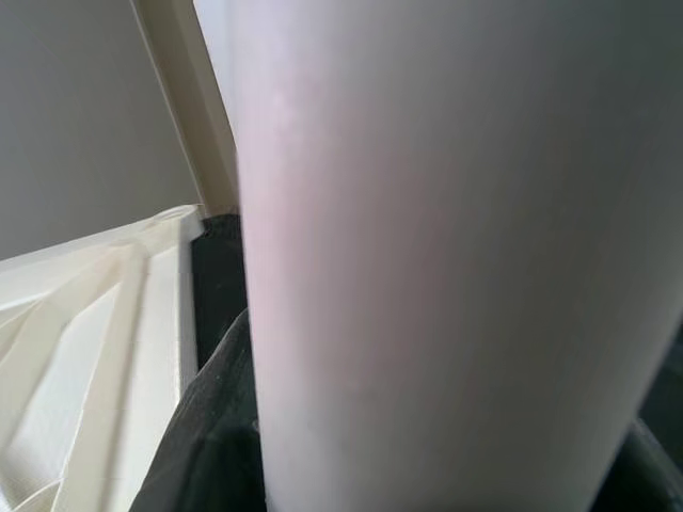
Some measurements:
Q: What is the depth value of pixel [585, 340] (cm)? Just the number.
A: 5.2
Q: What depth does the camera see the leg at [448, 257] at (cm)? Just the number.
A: 4.6
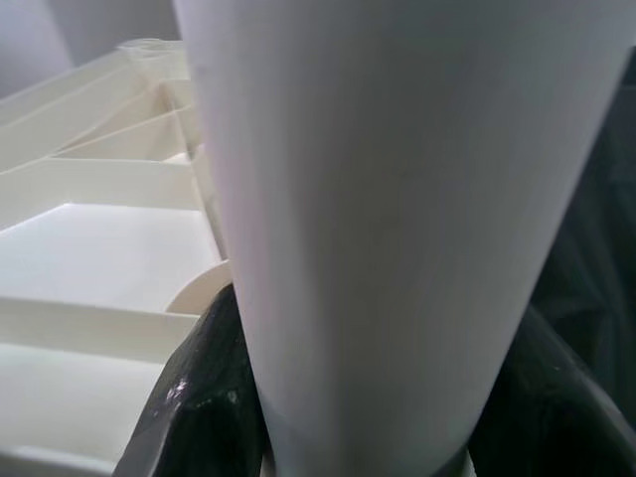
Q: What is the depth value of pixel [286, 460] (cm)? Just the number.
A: 6.4
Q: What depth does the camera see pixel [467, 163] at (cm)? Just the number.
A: 4.5
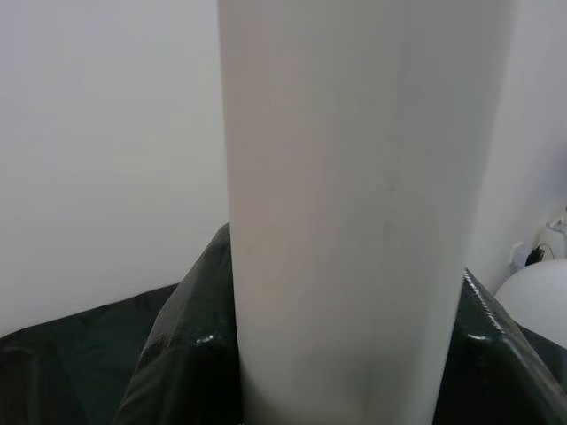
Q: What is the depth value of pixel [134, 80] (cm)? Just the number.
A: 45.2
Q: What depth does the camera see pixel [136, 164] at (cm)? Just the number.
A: 48.8
